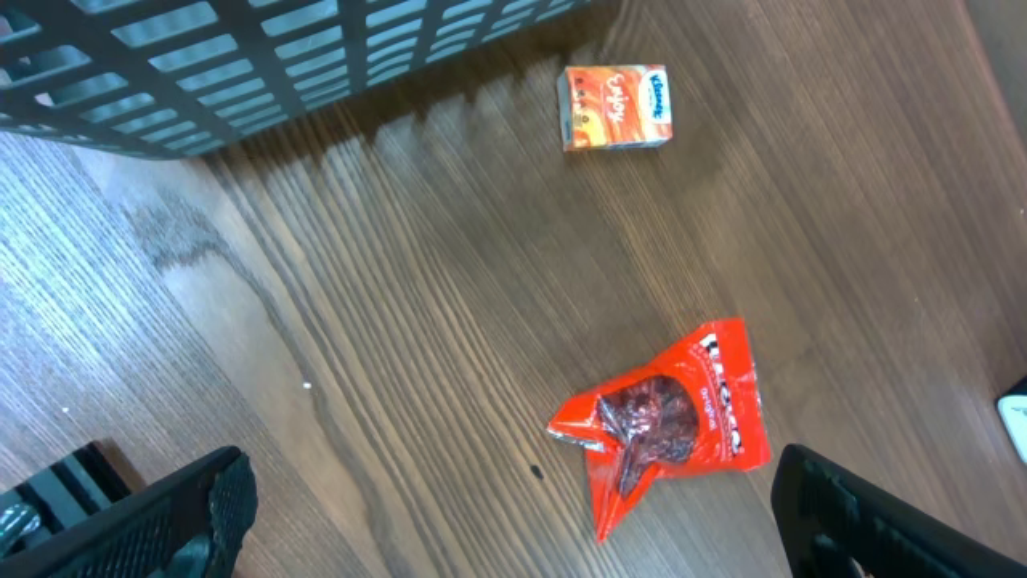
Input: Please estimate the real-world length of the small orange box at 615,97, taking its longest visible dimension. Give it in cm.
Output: It measures roughly 8 cm.
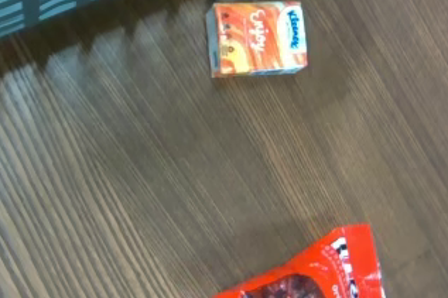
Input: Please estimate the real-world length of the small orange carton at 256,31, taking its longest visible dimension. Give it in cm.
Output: It measures roughly 8 cm.
